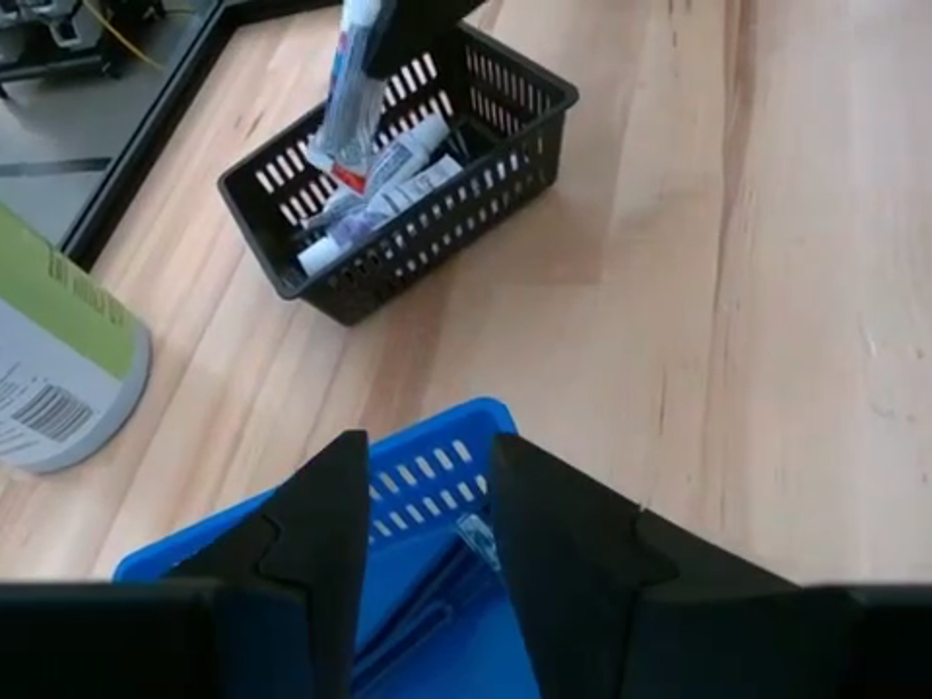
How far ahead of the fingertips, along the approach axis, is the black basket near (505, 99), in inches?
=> 9.8 inches
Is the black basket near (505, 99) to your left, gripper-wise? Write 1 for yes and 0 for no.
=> 0
